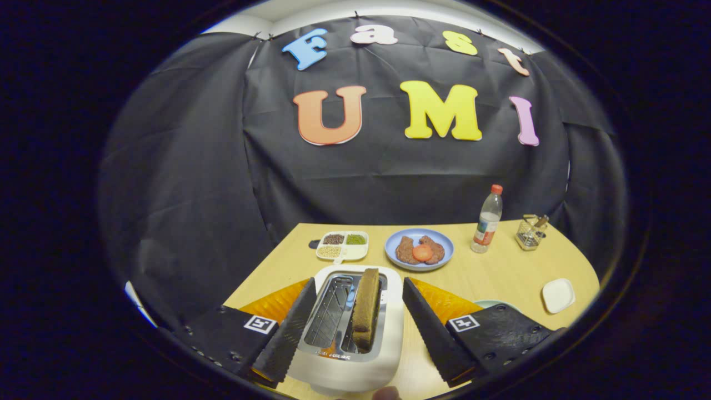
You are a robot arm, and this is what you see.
Please tell me the depth of the wooden table seen at <500, 272> as seen from the camera. No need to be exact. I'd estimate 35 centimeters.
Please tell me the depth of the point at <487, 209> as seen from the camera. No need to be exact. I'd say 41 centimeters.
Between the point at <220, 131> and the point at <244, 237>, which is further from where the shot was taken? The more distant is the point at <244, 237>.
Tell me the distance from the viewpoint to the point at <376, 129>. No need to be exact. 68 centimeters or so.
